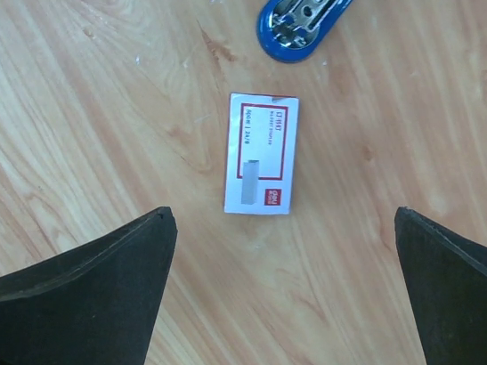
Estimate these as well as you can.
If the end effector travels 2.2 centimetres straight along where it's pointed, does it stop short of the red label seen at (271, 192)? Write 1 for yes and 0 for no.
1
